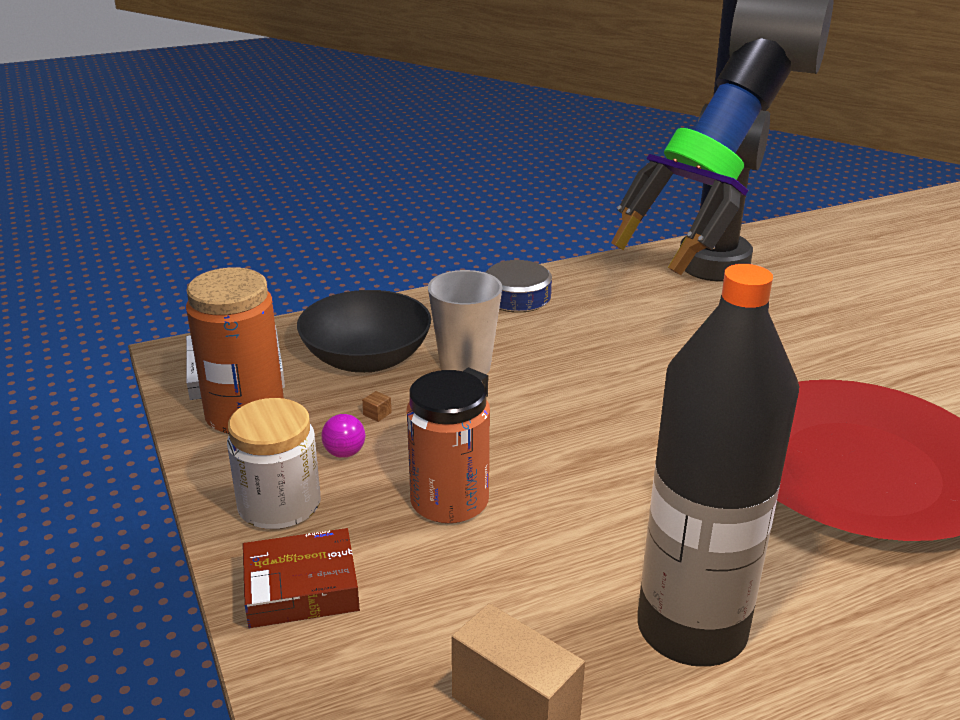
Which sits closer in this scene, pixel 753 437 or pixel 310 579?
pixel 753 437

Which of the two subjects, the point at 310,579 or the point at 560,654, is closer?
the point at 560,654

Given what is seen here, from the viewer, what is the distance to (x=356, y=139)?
382.1 cm

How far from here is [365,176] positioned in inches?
137.53

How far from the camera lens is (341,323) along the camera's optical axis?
1175 mm

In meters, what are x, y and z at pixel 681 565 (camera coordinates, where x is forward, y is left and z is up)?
(0.717, -0.145, -0.148)

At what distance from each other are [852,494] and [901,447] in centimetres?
10.3

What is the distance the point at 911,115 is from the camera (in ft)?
11.91

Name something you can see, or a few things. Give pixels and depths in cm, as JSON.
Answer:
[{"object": "bowl", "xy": [364, 329], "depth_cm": 118.0}, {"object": "can", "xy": [522, 285], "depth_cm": 122.2}]

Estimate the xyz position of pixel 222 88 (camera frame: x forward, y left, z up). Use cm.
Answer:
(438.3, 113.0, 119.1)

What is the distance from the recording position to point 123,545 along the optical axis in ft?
6.16

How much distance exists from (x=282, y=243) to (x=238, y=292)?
2.12 metres

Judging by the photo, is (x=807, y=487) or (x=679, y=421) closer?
(x=679, y=421)

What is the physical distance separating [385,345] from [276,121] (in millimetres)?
3075

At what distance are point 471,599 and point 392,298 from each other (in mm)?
460

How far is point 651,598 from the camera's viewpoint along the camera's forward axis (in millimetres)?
758

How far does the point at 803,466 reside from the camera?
967 millimetres

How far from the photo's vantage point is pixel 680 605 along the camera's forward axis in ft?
2.41
